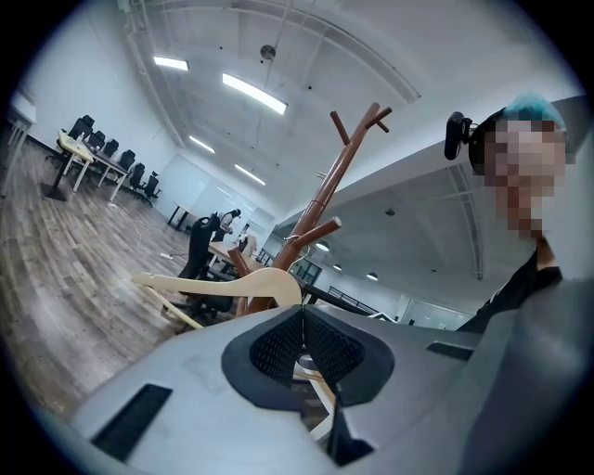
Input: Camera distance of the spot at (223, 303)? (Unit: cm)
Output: 109.1 centimetres from the camera.
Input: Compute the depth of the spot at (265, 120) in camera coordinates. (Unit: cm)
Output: Somewhere near 272.2 centimetres.
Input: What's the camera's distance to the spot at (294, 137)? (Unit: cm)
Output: It's roughly 288.3 centimetres from the lens.
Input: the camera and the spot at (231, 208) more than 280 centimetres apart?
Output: yes
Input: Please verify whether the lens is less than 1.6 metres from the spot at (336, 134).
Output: no
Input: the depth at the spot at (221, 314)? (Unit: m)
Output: Roughly 1.549 metres.
